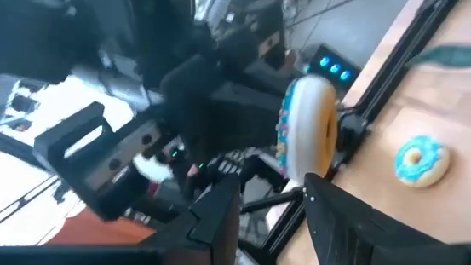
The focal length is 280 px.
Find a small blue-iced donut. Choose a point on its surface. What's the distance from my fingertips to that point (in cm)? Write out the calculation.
Where the fingertips would meet: pixel (278, 185), depth ≈ 10.9 cm
Small blue-iced donut: pixel (423, 157), depth ≈ 41.0 cm
Forward = object depth - fingertip depth = 41.0 - 10.9 = 30.1 cm
Right of the fingertips ≈ 25.0 cm
Down from the fingertips ≈ 0.9 cm
Distance = sqrt(forward^2 + right^2 + down^2) = sqrt(30.1^2 + 25.0^2 + 0.9^2) = 39.1 cm
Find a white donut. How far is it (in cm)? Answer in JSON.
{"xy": [307, 122], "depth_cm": 11.7}
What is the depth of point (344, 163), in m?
0.638
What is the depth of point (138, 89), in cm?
17.2
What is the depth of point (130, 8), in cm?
14.4
